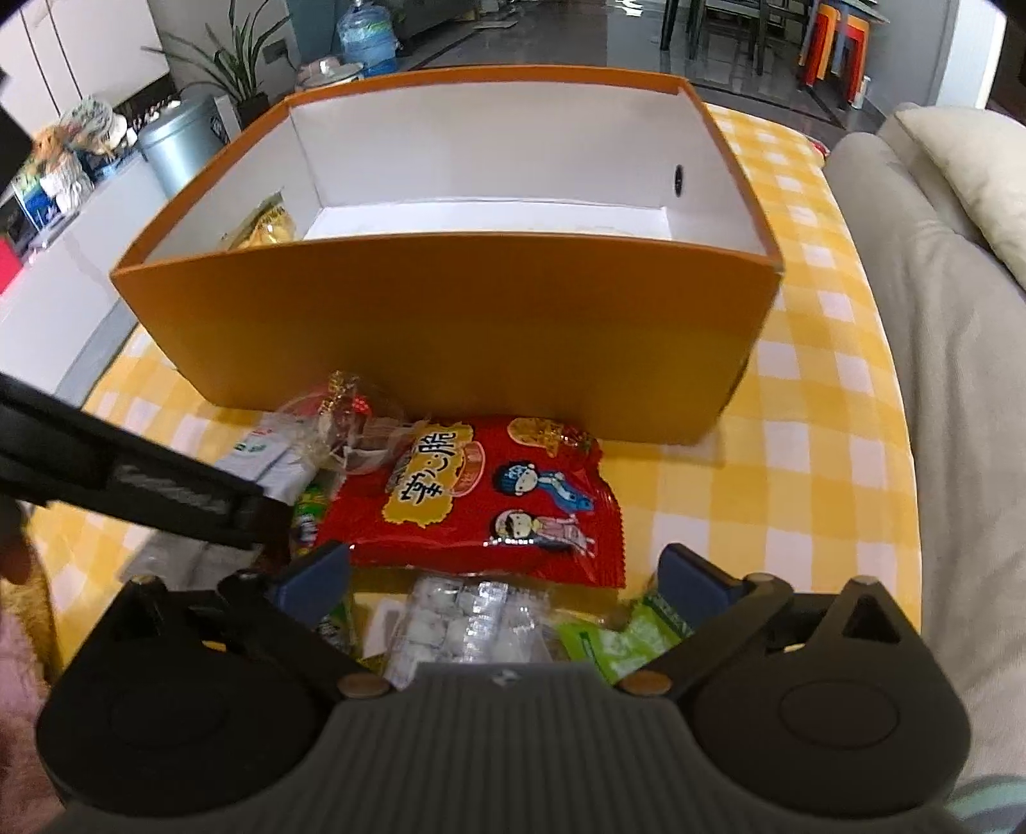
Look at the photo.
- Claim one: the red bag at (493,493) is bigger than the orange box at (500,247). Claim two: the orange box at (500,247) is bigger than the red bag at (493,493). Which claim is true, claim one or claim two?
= claim two
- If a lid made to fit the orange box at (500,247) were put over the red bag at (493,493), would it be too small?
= no
